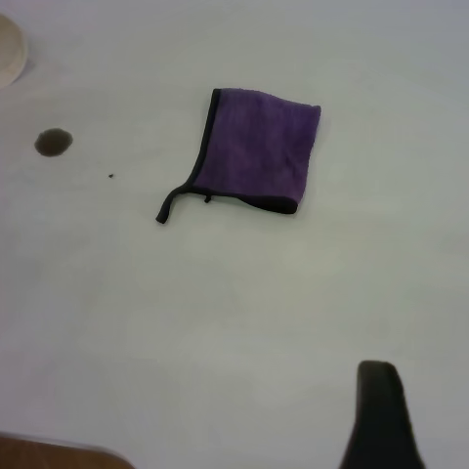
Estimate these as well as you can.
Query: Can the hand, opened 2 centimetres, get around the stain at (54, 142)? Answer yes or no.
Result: no
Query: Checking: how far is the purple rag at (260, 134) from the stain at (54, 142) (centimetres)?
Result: It comes to 20 centimetres.
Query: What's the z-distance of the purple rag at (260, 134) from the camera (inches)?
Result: Approximately 23 inches.
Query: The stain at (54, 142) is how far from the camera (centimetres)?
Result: About 59 centimetres from the camera.
